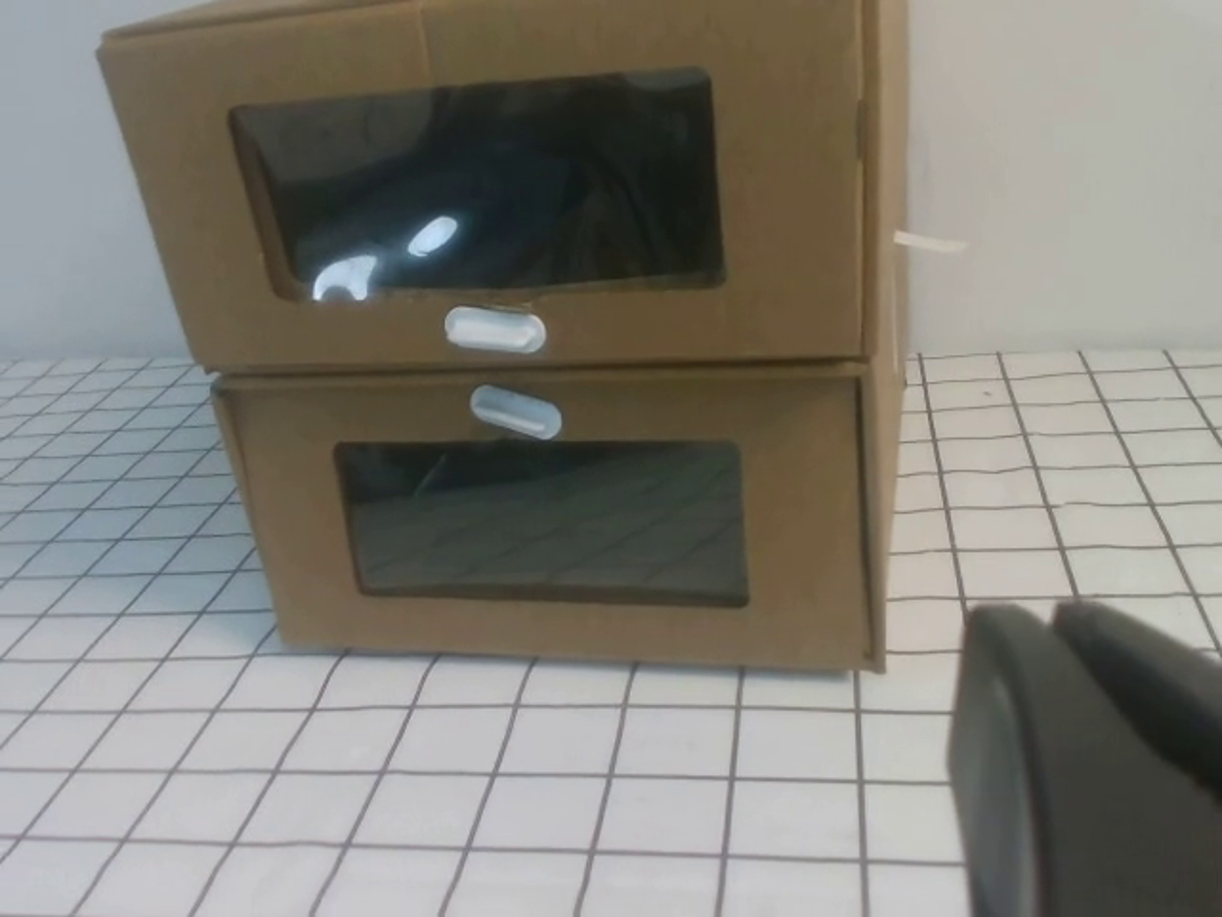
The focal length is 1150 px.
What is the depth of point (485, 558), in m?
0.524
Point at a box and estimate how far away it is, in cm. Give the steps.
Location: (579, 514)
Edges: (255, 532), (891, 510)
Apparent size = √((891 − 255)² + (532 − 510)²) = 636 px
True size ≈ 29.2 cm
Depth = focal length × true size / apparent size = 1150 × 29.2 / 636 = 52.8 cm
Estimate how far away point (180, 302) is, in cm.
48.8
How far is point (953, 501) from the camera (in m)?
0.627
